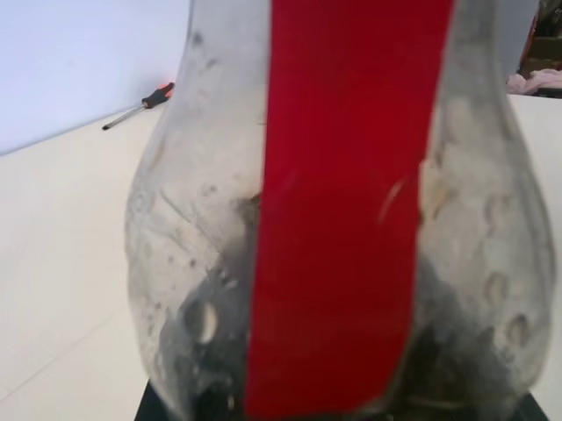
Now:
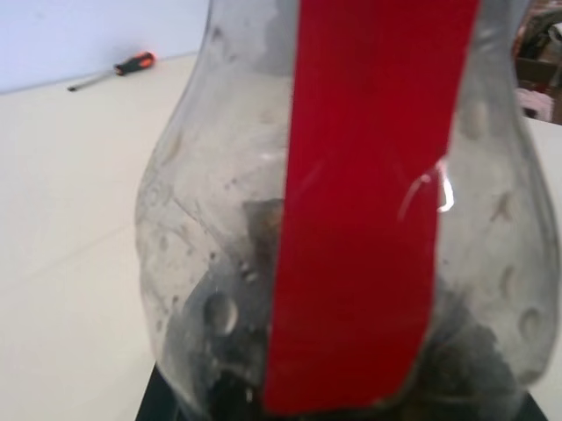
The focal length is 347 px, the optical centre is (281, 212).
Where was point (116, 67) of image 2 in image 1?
[143, 100]
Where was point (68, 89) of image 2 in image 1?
[103, 128]
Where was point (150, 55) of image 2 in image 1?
[173, 85]
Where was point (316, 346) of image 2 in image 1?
on the gripper
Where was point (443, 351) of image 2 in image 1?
on the gripper
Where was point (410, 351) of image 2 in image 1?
on the gripper
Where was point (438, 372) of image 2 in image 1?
on the gripper
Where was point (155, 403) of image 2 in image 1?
on the gripper
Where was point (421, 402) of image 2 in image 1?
on the gripper
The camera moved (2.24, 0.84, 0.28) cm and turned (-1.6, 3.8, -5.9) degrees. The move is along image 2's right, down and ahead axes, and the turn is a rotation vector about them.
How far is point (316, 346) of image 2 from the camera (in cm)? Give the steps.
Same point in image 1: it moves with the camera, so can't triangulate
Estimated depth: about 7.5 cm
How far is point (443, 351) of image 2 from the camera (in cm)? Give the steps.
Same point in image 1: it moves with the camera, so can't triangulate
Estimated depth: about 6.8 cm
